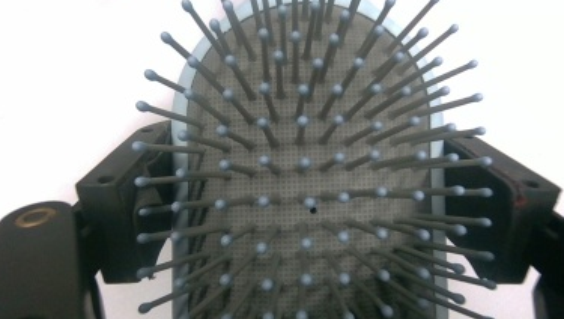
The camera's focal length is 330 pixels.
[request] Looking at this photo, is the surface at (x=364, y=226) farther from the camera than the surface at (x=86, y=161)? True or false?
[reply] false
[request] Give me the depth of the surface at (x=400, y=170). Give it in centimeters.
[reply] The camera is 9.3 cm from the surface at (x=400, y=170).
[request] Give an estimate of the distance between the surface at (x=364, y=226) and the surface at (x=510, y=276). Give it in centimeters.
[reply] Just about 3.7 cm.
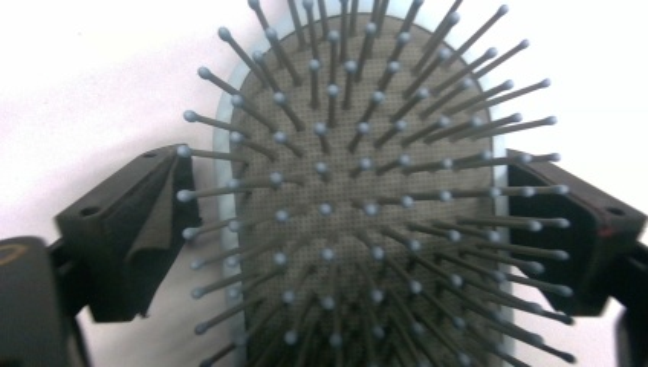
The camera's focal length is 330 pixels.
[request] Give me the depth of the surface at (x=93, y=165). Give it in centimeters.
[reply] The camera is 9.3 cm from the surface at (x=93, y=165).
[request] Give an estimate of the distance between the surface at (x=71, y=16) and the surface at (x=112, y=94). Give it in centimeters.
[reply] Just about 2.4 cm.
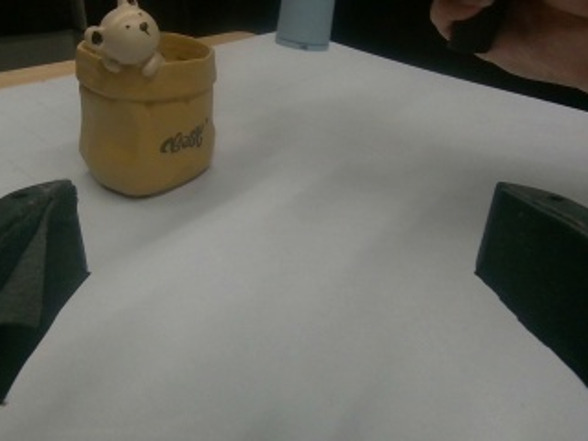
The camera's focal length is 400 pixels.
[request] Give me the depth of the surface at (x=116, y=118). Give it in centimeters.
[reply] The camera is 20.5 cm from the surface at (x=116, y=118).
[request] Give an estimate of the distance between the surface at (x=375, y=344) and the surface at (x=116, y=118). Give it in centimeters.
[reply] Just about 17.2 cm.
